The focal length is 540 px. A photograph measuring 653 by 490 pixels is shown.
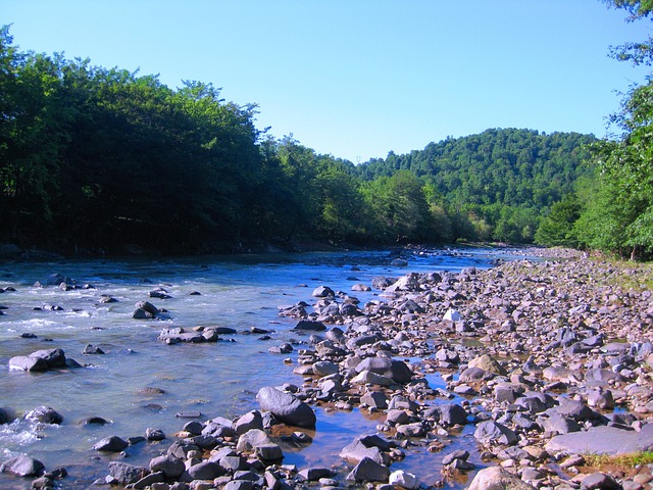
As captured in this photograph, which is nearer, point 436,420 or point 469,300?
point 436,420

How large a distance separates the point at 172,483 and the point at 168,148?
42996 mm

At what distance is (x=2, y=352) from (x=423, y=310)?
1125cm

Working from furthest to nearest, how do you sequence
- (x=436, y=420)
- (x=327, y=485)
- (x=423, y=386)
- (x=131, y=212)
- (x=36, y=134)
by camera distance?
(x=131, y=212), (x=36, y=134), (x=423, y=386), (x=436, y=420), (x=327, y=485)

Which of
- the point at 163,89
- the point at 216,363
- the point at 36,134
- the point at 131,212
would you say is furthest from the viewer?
the point at 163,89

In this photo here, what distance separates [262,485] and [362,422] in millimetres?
2278

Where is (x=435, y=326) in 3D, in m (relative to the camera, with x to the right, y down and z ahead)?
(2.87, 2.14, 14.30)

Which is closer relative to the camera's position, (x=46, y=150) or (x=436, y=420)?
(x=436, y=420)

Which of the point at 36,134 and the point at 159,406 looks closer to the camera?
the point at 159,406

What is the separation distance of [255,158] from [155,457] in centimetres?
5204

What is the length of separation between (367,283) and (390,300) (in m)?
7.27

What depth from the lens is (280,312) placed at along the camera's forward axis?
16531 mm

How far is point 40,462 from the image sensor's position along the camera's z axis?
17.9ft

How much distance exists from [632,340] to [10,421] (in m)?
11.5

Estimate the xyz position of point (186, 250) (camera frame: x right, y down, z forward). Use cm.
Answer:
(-1247, 50, 4812)

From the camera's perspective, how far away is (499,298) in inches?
750

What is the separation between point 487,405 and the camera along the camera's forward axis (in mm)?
7637

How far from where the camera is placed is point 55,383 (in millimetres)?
8383

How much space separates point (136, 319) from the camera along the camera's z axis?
14305mm

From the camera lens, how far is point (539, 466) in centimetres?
566

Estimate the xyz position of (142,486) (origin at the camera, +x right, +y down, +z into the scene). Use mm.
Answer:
(-1745, 2286, 5129)

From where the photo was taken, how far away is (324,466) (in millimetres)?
5820

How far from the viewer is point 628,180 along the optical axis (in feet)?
57.6
